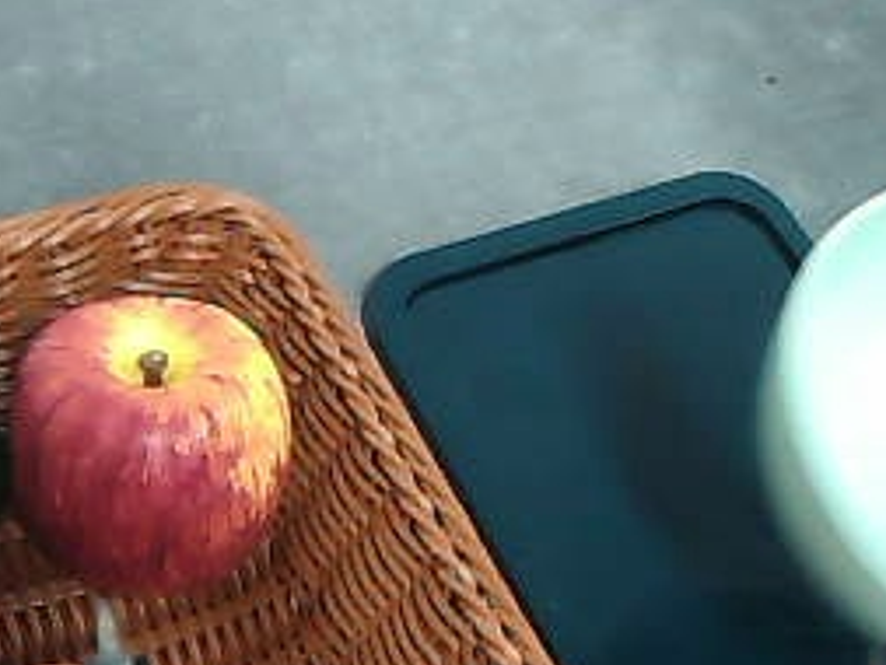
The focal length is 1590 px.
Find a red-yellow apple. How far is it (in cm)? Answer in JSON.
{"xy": [152, 404], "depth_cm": 38.5}
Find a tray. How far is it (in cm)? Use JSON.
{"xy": [572, 355], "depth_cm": 52.3}
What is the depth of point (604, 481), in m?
0.494
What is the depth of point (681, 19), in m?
0.646
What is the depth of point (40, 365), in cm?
39.2
